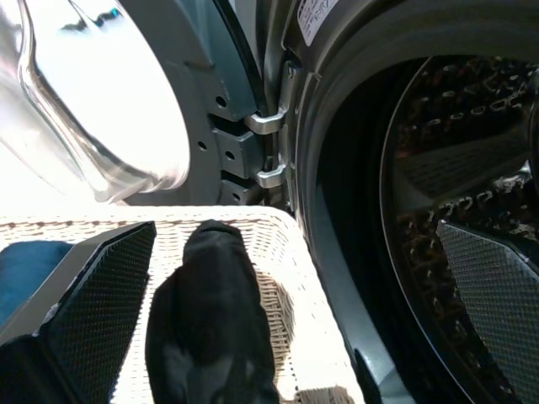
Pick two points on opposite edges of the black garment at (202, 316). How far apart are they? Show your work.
Actual span ≈ 10.8 cm
Endpoints: (148, 324), (263, 309)
Span in pixels = √((263 − 148)² + (324 − 309)²) = 116 px
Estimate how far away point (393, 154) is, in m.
0.308
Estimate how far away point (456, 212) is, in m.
0.413
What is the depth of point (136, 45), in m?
0.265
